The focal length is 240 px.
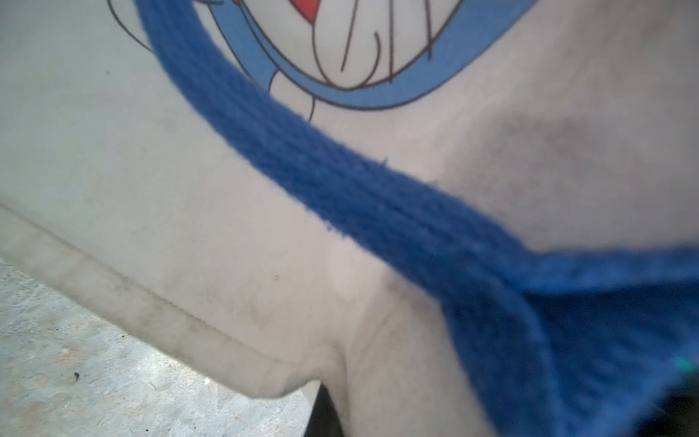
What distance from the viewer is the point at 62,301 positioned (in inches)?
7.43

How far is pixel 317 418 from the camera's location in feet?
0.215

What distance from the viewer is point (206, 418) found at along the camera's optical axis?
245 millimetres

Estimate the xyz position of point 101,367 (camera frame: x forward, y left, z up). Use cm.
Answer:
(20.4, 20.3, -11.3)

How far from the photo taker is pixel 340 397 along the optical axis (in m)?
0.073

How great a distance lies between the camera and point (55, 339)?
0.189 meters

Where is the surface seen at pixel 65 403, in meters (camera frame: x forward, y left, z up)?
(0.194, 0.223, -0.135)

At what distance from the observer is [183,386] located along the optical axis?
0.234 meters

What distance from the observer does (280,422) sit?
0.284m

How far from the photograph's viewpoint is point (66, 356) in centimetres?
19.3

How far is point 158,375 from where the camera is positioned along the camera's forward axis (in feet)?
0.734

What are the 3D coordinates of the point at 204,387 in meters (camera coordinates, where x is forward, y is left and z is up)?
(0.243, 0.139, -0.153)
